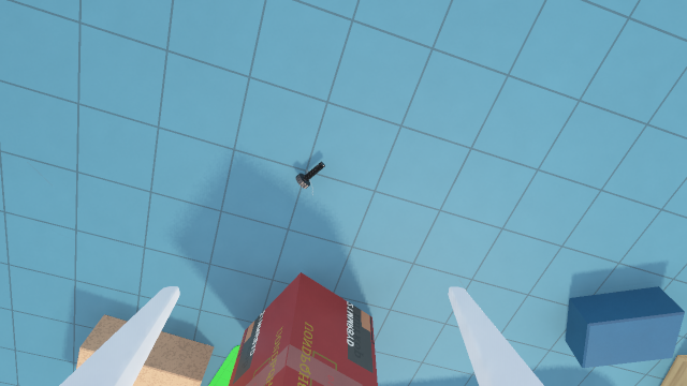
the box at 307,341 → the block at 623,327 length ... 208 mm
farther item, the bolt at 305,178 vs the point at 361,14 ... the bolt at 305,178
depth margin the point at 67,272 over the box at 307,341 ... 48 mm
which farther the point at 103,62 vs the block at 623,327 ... the block at 623,327
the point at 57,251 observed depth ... 272 mm
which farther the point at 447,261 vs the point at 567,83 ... the point at 447,261
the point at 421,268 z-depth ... 277 mm
